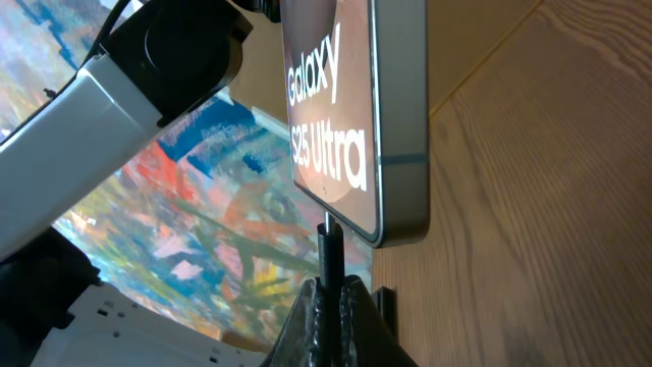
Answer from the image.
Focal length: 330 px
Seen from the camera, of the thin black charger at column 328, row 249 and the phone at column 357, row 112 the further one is the thin black charger.
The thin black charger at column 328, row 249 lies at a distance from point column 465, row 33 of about 0.645 m.
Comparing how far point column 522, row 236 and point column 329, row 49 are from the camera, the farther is point column 522, row 236.
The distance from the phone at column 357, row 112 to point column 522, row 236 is 0.377 m.
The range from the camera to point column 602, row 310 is 0.258 m.
